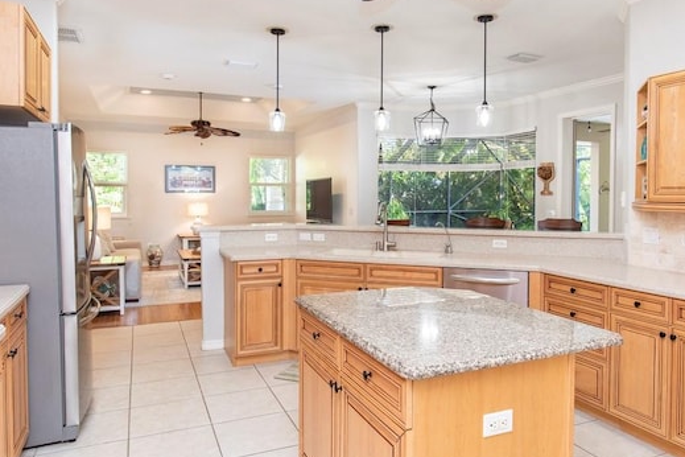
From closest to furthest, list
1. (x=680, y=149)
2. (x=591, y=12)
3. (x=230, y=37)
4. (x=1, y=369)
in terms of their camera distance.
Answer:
(x=1, y=369)
(x=680, y=149)
(x=591, y=12)
(x=230, y=37)

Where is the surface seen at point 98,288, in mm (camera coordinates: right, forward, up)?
(-2879, 5944, -704)

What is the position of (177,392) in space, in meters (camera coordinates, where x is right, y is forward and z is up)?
(-1.15, 3.52, -1.15)

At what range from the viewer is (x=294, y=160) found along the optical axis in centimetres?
1038

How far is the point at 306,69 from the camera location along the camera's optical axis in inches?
208

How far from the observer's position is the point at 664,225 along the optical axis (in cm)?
300

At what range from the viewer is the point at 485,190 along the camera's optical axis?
736cm

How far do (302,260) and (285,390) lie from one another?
1.02m

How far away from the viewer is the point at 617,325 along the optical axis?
2.69 m

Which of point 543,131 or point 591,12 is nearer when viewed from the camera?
point 591,12

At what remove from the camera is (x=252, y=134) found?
10.1 metres

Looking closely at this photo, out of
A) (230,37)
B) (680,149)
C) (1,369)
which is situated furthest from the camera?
(230,37)

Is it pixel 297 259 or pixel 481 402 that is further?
pixel 297 259

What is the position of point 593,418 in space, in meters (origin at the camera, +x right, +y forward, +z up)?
(1.55, 2.96, -1.17)

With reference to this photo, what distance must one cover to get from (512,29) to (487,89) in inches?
91.1

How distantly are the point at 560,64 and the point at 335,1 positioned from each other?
2.74m

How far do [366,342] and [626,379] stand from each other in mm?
1911

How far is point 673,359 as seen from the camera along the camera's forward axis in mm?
2402

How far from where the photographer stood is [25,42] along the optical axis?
2.63 meters

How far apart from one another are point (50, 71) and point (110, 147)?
21.4 feet

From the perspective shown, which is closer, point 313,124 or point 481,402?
point 481,402

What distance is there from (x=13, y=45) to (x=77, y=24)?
63.1 inches

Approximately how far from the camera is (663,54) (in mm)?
2914
